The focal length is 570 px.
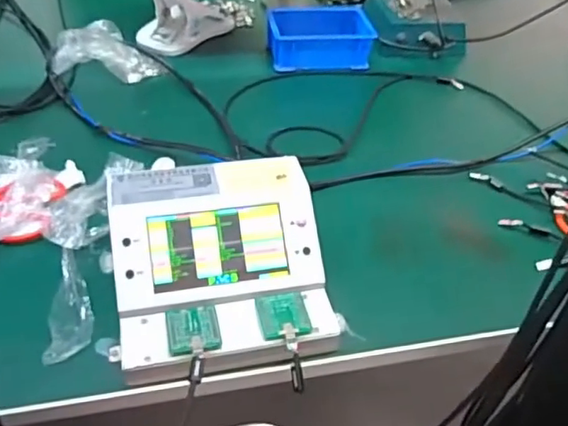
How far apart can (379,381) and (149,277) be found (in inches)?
25.33

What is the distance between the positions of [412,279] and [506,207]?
16.1cm

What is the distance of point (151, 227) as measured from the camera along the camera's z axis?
463 mm

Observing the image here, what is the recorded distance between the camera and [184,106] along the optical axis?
2.354 feet

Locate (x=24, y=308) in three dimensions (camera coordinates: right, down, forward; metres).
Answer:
(-0.231, 0.085, 0.506)

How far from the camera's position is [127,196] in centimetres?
46.8

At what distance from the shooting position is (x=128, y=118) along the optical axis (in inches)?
26.85

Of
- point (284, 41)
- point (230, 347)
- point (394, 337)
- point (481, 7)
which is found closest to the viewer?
point (230, 347)

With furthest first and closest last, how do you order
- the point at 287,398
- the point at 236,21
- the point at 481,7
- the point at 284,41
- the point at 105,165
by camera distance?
the point at 481,7 > the point at 287,398 > the point at 236,21 > the point at 284,41 > the point at 105,165

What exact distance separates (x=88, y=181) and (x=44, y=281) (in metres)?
0.118

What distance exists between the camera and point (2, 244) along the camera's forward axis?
1.700 ft

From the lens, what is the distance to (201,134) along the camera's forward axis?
0.666 meters

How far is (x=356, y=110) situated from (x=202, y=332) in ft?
1.324

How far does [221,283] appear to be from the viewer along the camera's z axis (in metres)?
0.467

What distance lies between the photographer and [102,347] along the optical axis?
1.495ft

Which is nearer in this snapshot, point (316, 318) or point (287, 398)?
point (316, 318)

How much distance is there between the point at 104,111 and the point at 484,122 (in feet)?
1.561

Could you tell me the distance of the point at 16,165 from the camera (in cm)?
59.3

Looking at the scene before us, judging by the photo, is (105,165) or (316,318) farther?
(105,165)

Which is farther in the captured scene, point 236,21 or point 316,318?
point 236,21

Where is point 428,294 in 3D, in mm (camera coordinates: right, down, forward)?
(134, 75, 524)

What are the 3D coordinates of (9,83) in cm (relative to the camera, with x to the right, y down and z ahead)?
(-35.5, -16.7, 73.5)

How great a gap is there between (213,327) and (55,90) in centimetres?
43.3
